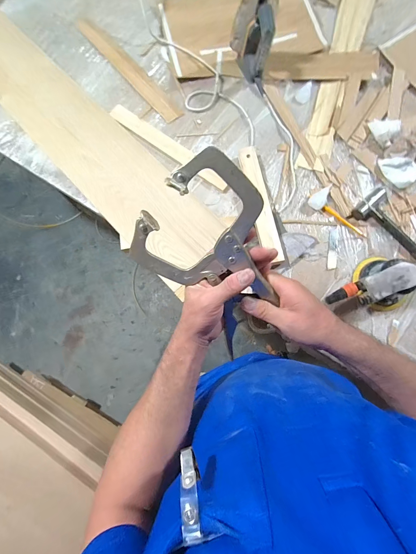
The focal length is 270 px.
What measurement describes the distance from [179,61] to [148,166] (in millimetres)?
375

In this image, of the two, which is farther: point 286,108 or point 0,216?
point 0,216

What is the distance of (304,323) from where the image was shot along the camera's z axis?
321mm

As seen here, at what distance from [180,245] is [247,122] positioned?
396 mm

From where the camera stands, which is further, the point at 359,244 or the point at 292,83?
the point at 292,83

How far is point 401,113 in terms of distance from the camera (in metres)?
0.699

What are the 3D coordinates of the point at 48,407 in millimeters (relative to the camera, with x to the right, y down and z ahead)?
(-658, 539, 1104)

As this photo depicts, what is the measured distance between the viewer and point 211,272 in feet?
1.111

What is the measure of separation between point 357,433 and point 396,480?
4.9cm

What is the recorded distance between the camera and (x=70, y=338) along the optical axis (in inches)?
53.30

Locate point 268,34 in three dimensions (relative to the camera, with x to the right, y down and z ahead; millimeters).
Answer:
(135, -546, 599)

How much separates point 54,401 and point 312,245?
1.205 meters

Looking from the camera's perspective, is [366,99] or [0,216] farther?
[0,216]

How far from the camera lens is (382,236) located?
61.1 centimetres

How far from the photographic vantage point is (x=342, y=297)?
52.3 centimetres

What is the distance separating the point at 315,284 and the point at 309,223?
0.479ft

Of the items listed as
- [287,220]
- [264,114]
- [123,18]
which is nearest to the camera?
[287,220]

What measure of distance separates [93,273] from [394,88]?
1.406 metres

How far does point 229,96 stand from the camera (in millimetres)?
719

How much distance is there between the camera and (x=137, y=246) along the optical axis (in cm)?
31.8

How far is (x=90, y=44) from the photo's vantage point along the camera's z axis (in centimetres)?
74.7

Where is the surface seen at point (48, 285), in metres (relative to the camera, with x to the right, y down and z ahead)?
(-0.828, 0.045, 1.385)

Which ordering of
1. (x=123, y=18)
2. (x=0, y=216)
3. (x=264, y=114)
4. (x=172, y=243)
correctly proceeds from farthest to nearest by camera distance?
(x=0, y=216)
(x=123, y=18)
(x=264, y=114)
(x=172, y=243)
